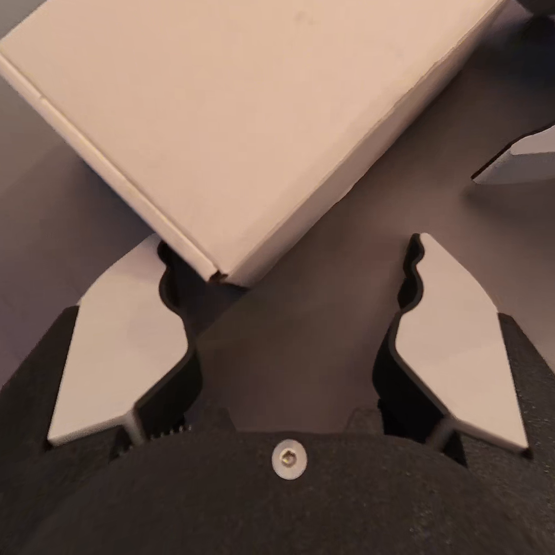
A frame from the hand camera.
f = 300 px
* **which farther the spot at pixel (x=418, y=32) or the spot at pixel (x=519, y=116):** The spot at pixel (x=519, y=116)
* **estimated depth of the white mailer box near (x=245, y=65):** 8.6 cm
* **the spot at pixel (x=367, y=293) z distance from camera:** 13.7 cm
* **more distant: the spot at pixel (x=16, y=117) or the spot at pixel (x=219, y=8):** The spot at pixel (x=16, y=117)
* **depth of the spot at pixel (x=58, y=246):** 14.4 cm
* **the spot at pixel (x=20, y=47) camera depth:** 8.8 cm
